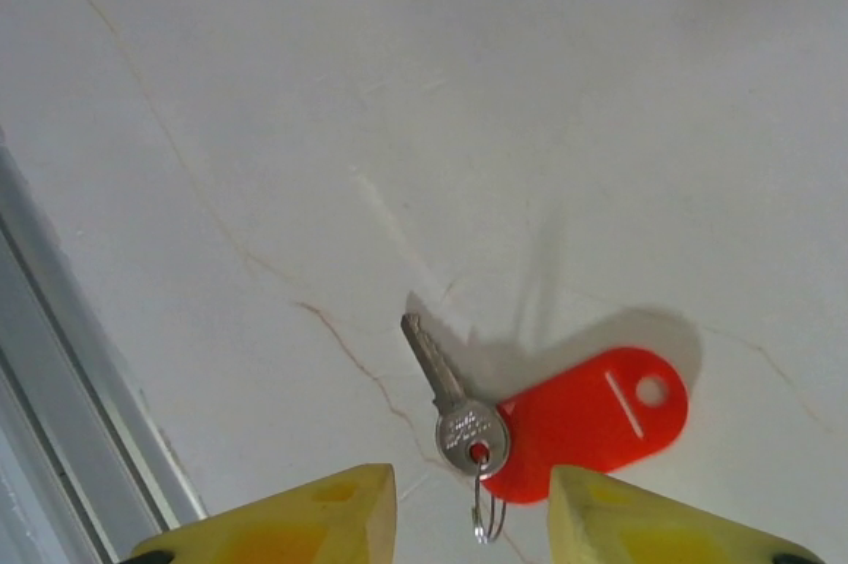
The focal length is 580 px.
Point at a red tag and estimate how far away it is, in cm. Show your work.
Position in the image: (616, 409)
Edges: (510, 452), (680, 381)
Apparent size = √((680 - 510)² + (452 - 381)²) = 184 px
Physical size ≈ 3.9 cm
Distance = focal length × physical size / apparent size = 580 × 3.9 / 184 = 12.3 cm
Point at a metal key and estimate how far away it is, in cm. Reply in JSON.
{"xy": [472, 439], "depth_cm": 12.6}
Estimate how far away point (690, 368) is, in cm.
11.2
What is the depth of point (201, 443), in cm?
15.9
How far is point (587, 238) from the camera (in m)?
0.117
